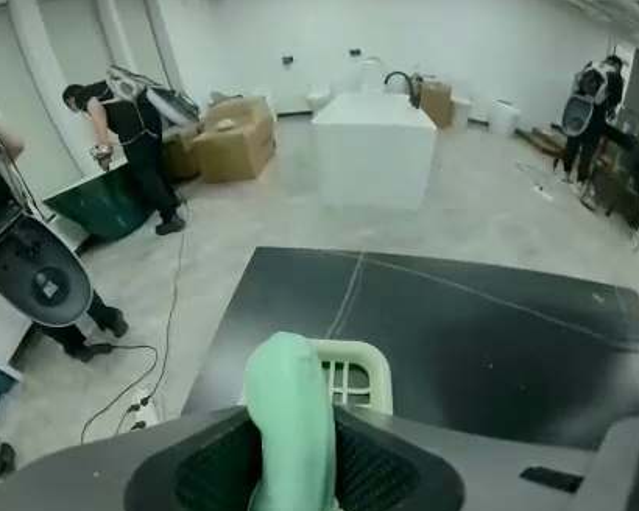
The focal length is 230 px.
What's the depth to the spot at pixel 109,315?
Around 0.94 meters
In this image, is the spot at pixel 359,89 over 2.6 meters away from the camera?
Yes
What's the spatial distance between the spot at pixel 462,200 and the spot at pixel 480,165?
Around 1.01 meters
What's the range from the camera to the spot at pixel 446,175?
Around 2.16 meters
Tell me whether the spot at pixel 261,260 is closer to the camera than the spot at pixel 462,200.
Yes
Looking at this photo, what's the depth of the spot at pixel 480,165?
Around 2.39 meters
Tell me if the spot at pixel 214,181 is beyond 3.9 meters from the camera.
No
what is distance between the spot at pixel 109,315 and the spot at pixel 214,181
Around 1.67 meters
